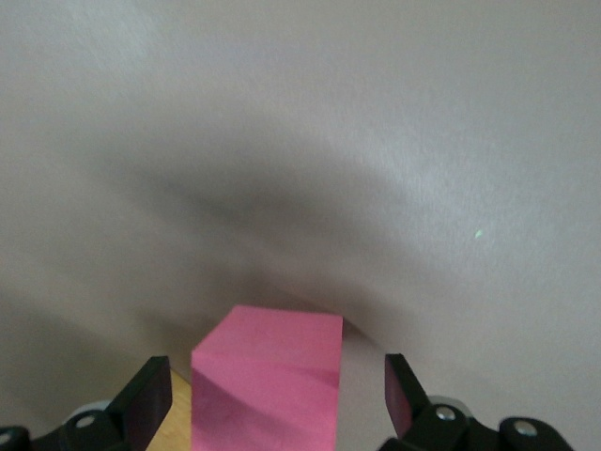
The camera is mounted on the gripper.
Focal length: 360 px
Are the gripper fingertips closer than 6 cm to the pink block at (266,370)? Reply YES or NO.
YES.
